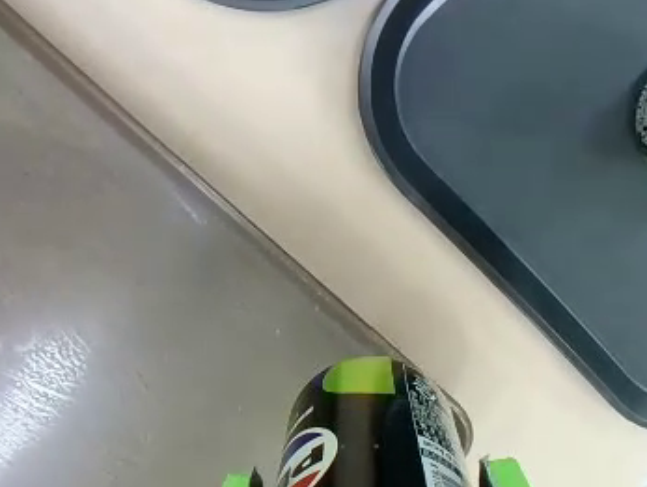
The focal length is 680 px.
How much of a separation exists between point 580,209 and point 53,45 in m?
0.236

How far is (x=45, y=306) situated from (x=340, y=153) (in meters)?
0.157

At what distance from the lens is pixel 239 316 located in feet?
0.987

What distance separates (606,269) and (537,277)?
33mm

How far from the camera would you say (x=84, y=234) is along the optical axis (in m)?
0.291

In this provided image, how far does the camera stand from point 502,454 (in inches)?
12.75

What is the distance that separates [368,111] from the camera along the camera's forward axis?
26.4 centimetres

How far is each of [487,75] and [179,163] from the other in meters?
0.131

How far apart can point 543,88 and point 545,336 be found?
11.3cm

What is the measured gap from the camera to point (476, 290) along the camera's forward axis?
294 mm

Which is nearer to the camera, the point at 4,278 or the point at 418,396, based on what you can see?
the point at 418,396

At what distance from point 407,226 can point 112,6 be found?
0.507 feet

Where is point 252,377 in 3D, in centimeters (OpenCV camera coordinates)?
(-3.3, 6.3, 31.2)

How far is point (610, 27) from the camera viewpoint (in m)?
0.250

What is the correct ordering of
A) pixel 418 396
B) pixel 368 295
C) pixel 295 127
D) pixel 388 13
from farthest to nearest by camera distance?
pixel 368 295 → pixel 295 127 → pixel 388 13 → pixel 418 396

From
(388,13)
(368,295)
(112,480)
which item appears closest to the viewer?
(388,13)

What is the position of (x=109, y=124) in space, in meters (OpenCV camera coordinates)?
(-0.090, -0.051, 0.273)

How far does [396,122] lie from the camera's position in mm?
269

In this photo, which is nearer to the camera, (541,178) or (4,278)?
(541,178)

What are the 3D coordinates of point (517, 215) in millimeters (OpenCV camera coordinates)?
(82, -13, 280)

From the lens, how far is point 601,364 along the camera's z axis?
0.984 ft

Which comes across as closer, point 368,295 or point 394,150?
point 394,150

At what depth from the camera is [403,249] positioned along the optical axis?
289mm
